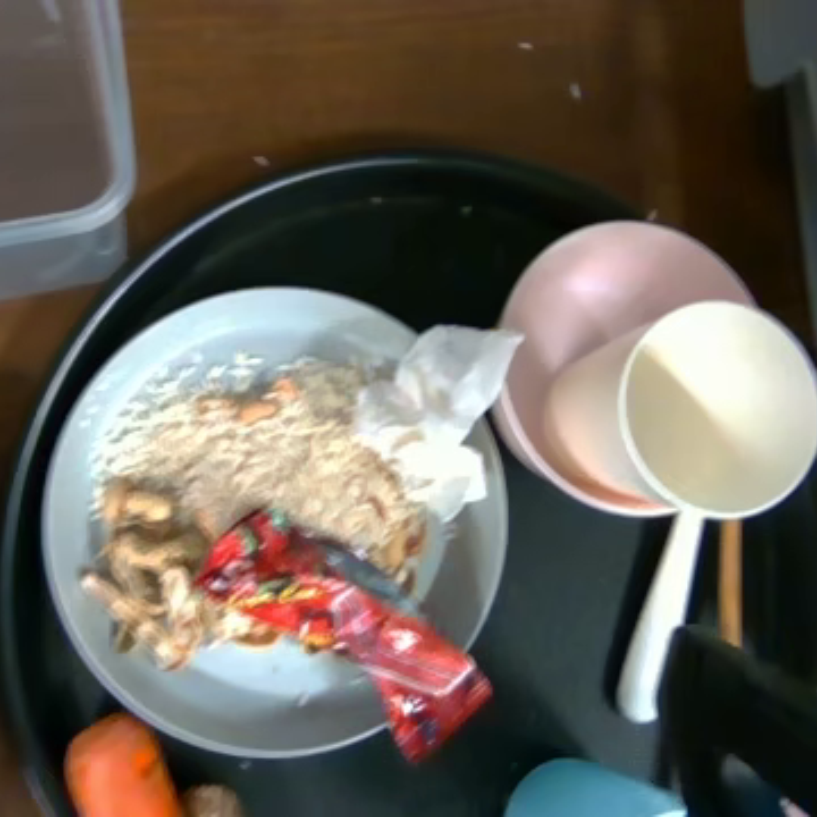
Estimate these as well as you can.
Input: In a left-right flipped copy of this picture, which side would the white tissue be on relative to the carrot, right or left?
A) right B) left
Output: B) left
Input: Horizontally in the camera view, the space between the white tissue and the carrot lies on which side of the carrot, left or right?
A) right B) left
Output: A) right
